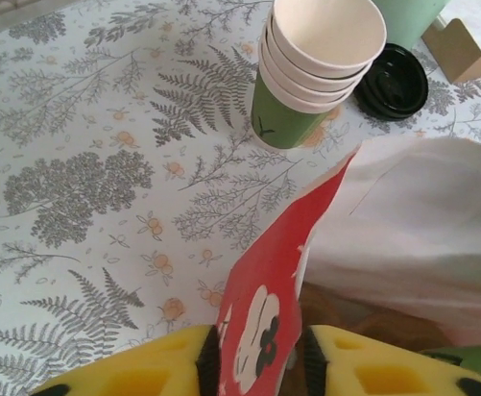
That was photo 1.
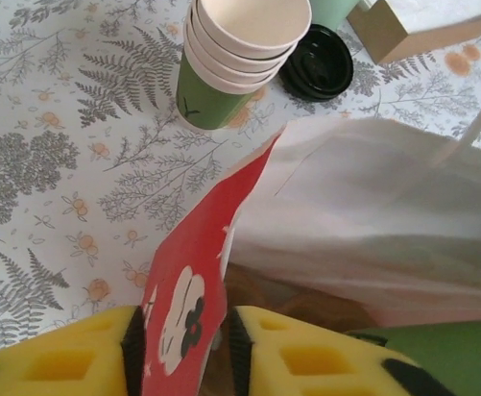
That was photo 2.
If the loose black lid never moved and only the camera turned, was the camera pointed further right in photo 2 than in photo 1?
Yes.
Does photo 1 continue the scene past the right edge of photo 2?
No.
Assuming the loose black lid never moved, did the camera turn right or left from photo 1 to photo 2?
Right.
